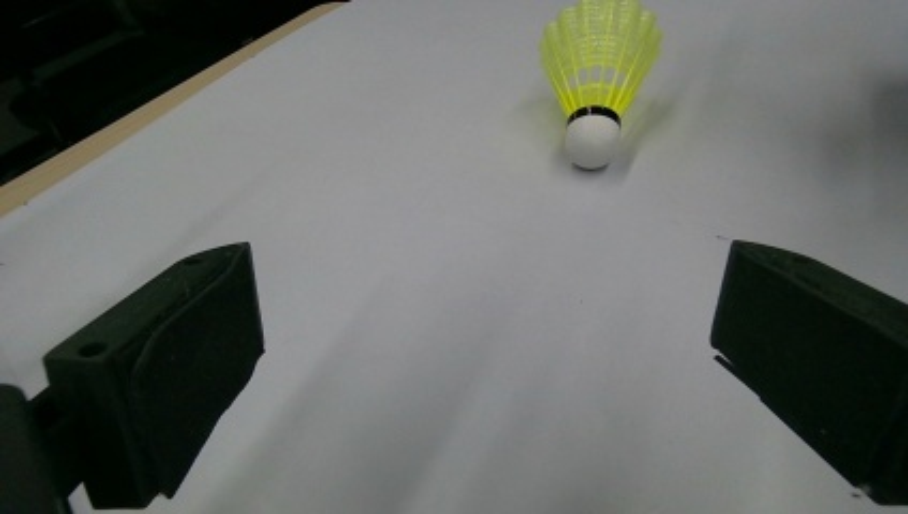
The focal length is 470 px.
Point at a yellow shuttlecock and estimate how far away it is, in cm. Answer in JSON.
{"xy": [600, 41], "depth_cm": 23.1}
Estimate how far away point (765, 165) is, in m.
0.22
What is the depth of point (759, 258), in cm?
6.6
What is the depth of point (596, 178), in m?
0.23
